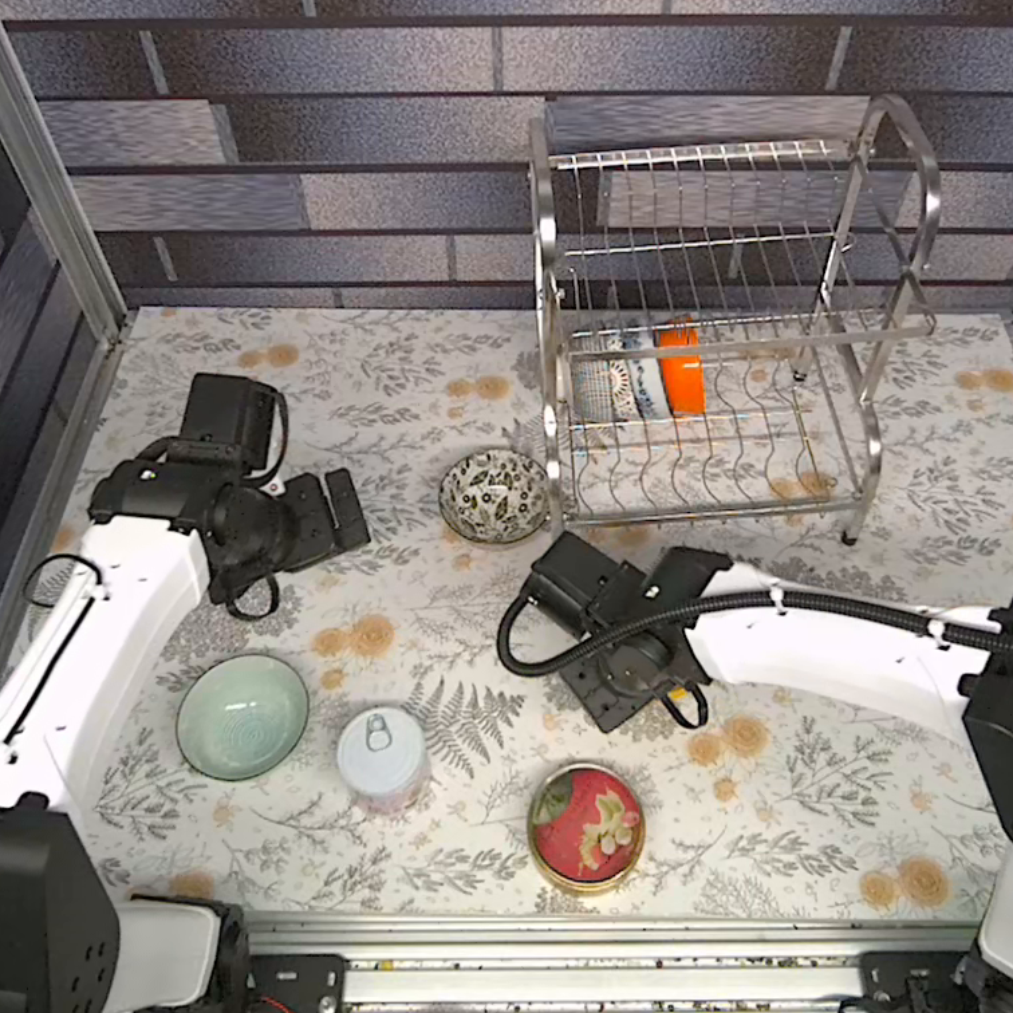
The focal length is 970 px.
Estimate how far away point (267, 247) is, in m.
1.197
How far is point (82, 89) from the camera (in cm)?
102.4
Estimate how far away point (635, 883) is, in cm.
81.4
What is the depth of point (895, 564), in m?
1.013
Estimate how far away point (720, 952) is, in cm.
79.4
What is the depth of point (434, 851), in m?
0.834
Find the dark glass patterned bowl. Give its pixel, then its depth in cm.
(595, 378), 100.6 cm
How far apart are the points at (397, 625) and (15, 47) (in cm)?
70.2
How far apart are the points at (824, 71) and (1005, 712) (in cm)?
75.8
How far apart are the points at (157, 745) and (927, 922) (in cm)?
68.8
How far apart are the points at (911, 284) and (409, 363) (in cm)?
60.3
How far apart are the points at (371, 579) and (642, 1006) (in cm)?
45.4
